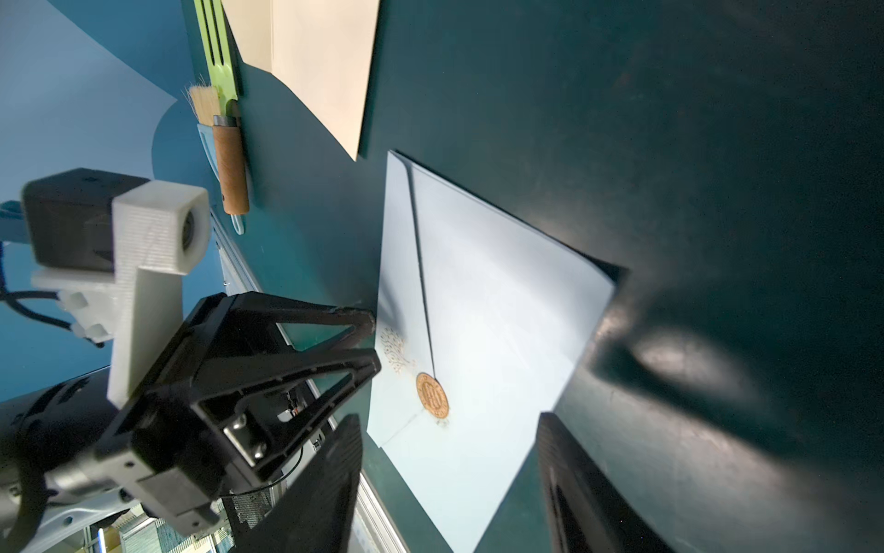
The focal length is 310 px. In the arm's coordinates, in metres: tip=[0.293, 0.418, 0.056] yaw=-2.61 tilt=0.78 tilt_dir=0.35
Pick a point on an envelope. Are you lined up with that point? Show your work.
Envelope: pixel (492, 302)
Where the gripper would land if lowered vertically: (520, 366)
Error right in the picture ≈ -0.014 m
Error up in the picture ≈ 0.022 m
Picture right, in the arm's axes = (cos(yaw), sin(yaw)) = (cos(-2.61), sin(-2.61)) = (-0.862, -0.507)
Picture up, in the arm's axes = (-sin(yaw), cos(yaw)) = (0.507, -0.862)
Move = error right · picture right + error up · picture up = -0.014 · (-0.862, -0.507) + 0.022 · (0.507, -0.862) = (0.023, -0.012) m
New position = tip + move = (0.293, 0.418) + (0.023, -0.012) = (0.316, 0.406) m
Distance to move = √(0.023² + (-0.012)²) = 0.026 m
Lined up (within 0.02 m)? 0.026 ≥ 0.02, so no
